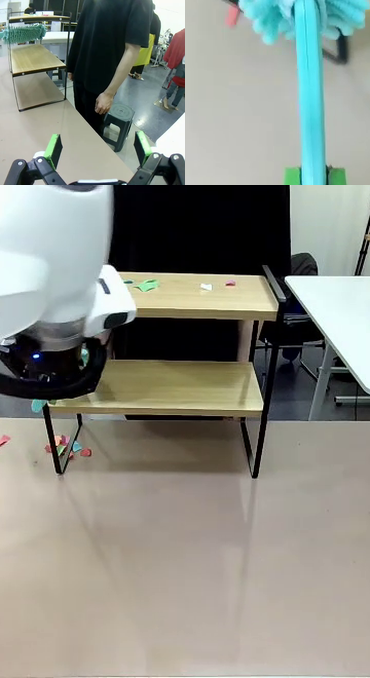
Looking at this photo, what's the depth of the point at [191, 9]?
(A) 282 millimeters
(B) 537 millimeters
B
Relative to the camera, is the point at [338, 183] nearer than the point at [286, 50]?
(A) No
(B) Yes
B
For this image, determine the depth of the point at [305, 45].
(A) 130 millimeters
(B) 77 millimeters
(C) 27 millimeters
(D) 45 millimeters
A
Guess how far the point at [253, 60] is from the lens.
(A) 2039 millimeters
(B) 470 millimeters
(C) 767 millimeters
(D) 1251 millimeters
B
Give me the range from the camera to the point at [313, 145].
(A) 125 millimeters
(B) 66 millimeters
A
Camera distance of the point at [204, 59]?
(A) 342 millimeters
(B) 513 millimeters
B
